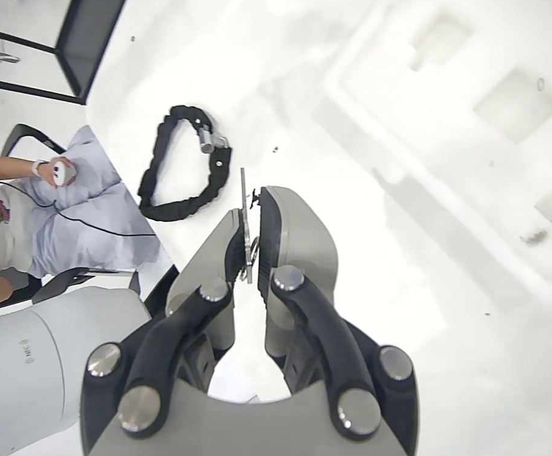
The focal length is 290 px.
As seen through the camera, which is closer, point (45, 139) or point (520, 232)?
point (520, 232)

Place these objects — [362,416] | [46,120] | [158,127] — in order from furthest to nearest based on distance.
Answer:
[46,120]
[158,127]
[362,416]

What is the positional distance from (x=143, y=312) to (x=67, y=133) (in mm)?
1741

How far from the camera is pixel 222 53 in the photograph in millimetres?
422

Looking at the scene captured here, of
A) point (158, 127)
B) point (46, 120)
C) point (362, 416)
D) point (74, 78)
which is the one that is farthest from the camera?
point (46, 120)

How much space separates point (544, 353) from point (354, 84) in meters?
0.325

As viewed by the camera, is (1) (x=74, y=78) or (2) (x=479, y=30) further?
(1) (x=74, y=78)

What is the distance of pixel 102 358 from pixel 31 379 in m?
0.489

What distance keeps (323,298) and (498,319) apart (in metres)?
0.305

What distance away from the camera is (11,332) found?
415 millimetres

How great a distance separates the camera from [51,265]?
2.893 feet

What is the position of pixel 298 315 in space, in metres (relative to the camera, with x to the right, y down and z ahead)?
(0.006, 0.024, 0.082)

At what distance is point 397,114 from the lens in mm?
283

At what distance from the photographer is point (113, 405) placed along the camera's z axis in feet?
0.205

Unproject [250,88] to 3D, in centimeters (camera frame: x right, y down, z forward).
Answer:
(-3.8, -20.1, 40.6)

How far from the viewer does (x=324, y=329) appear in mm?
77

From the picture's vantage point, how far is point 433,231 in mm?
315

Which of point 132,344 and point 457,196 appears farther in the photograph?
point 457,196

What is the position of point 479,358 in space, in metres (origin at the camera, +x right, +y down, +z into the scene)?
(0.212, 0.136, 0.307)

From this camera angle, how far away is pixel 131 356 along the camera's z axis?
0.242 feet

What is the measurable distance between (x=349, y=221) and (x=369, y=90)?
0.492ft

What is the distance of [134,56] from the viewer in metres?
0.524

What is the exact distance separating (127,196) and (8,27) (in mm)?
2933
